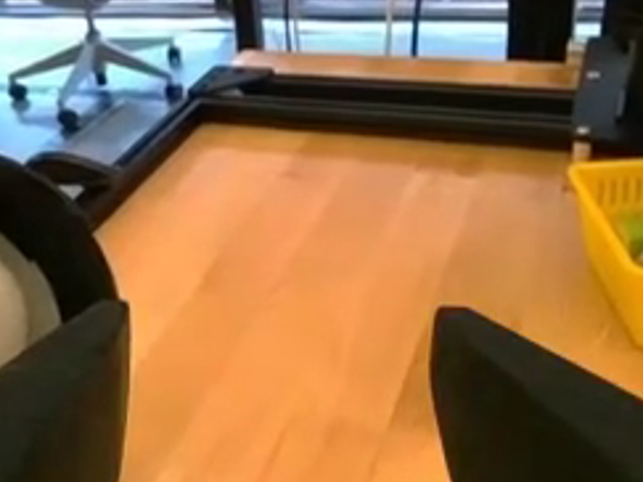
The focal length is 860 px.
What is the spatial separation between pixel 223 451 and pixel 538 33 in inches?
29.82

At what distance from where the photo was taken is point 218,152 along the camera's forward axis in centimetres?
69.1

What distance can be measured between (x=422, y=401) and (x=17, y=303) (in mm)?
216

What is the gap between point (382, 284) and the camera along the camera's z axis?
0.526m

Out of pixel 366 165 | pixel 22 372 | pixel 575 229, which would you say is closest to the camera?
pixel 22 372

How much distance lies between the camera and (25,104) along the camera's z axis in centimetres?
305.1

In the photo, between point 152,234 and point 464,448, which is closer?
point 464,448

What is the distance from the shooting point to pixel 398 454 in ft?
1.348

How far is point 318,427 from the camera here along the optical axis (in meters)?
0.427

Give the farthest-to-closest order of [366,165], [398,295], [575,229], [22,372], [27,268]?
[366,165] > [575,229] > [398,295] > [27,268] > [22,372]

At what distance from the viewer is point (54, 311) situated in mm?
334

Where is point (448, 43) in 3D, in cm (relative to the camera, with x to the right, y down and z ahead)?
(39.6, -63.4, 279.6)

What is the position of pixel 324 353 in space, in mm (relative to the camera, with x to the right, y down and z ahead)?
(0, 60, 474)

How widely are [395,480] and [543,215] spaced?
25.2 cm

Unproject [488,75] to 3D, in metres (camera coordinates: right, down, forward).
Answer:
(0.143, -0.146, 0.772)

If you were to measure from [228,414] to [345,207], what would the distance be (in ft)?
0.698

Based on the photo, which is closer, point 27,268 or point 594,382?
point 594,382

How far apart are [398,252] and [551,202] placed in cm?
11.9

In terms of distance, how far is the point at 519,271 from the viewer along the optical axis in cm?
53.1

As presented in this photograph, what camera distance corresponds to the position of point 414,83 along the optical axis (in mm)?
748

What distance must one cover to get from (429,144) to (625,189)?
19.0 cm

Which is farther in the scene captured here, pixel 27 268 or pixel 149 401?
pixel 149 401

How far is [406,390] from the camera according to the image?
0.448 m
